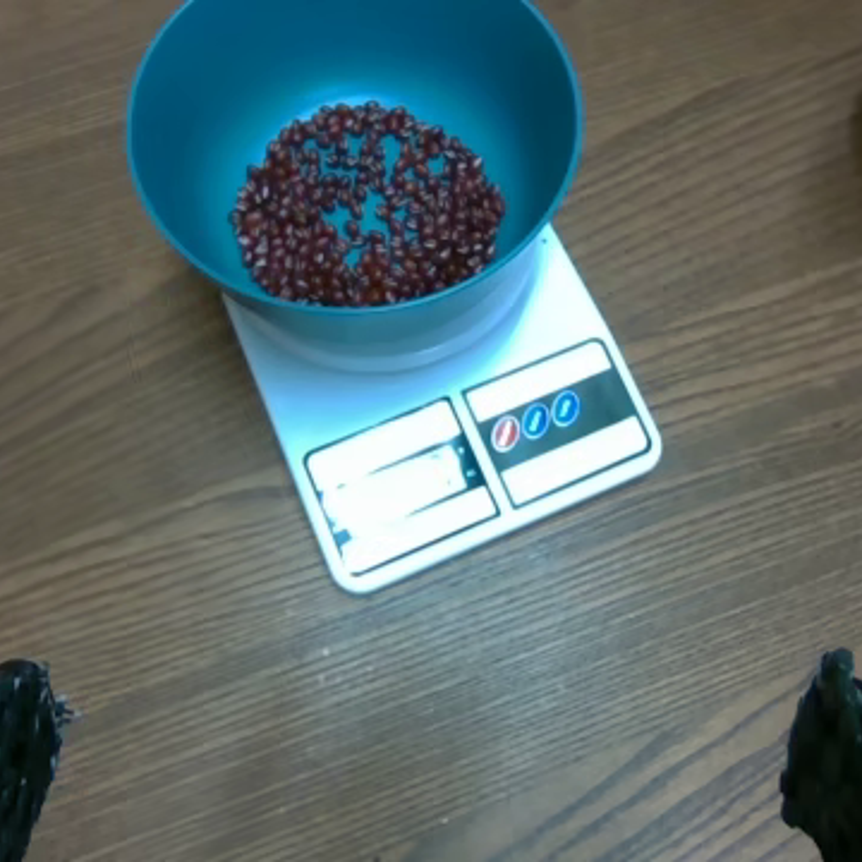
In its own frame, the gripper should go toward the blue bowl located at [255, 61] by 7.7 centimetres left and 6.9 centimetres up.
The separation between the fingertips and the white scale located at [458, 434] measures 23.8 centimetres.
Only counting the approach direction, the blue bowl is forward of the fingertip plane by 29.5 centimetres.
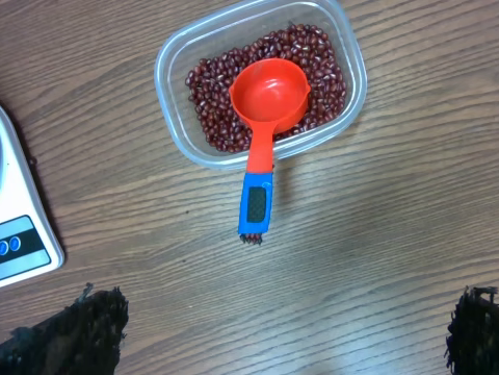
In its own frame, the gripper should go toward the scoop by 2.3 centimetres left and 2.4 centimetres up.
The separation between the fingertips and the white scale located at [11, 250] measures 38.1 centimetres.
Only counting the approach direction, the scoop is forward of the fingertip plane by 23.4 centimetres.
